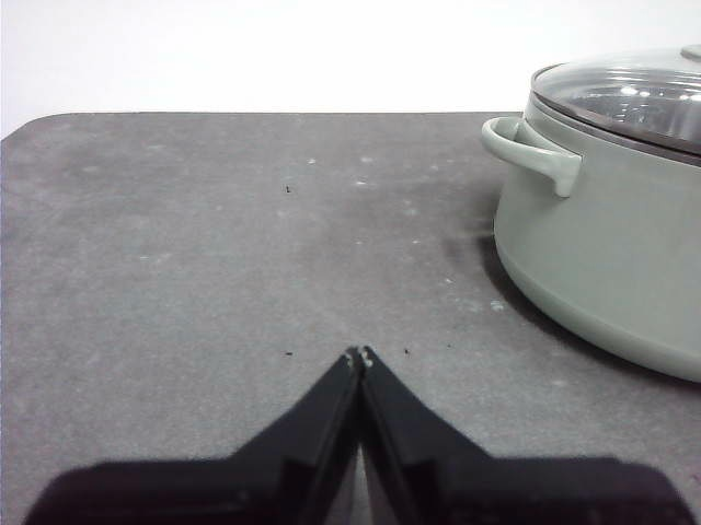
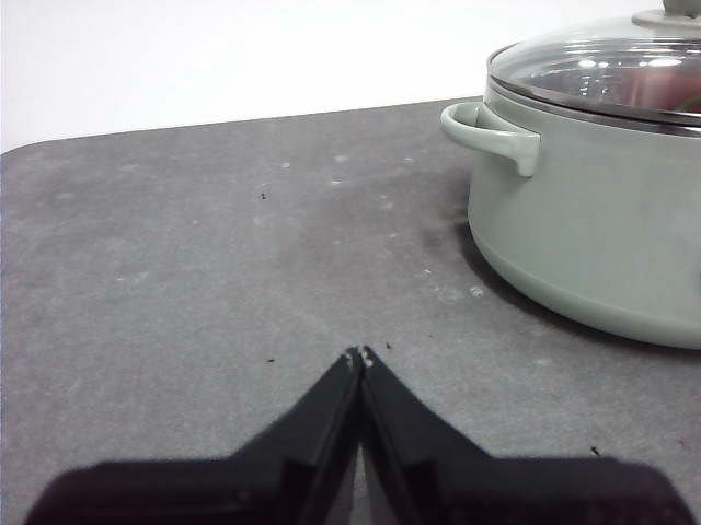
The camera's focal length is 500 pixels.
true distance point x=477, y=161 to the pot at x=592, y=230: 10.3 cm
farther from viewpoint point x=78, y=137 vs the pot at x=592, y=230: point x=78, y=137
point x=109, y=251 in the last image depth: 42.7 cm
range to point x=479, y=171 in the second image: 33.6 cm
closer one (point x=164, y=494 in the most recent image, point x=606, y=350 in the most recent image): point x=164, y=494 in the most recent image
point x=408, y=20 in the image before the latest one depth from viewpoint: 71.8 cm
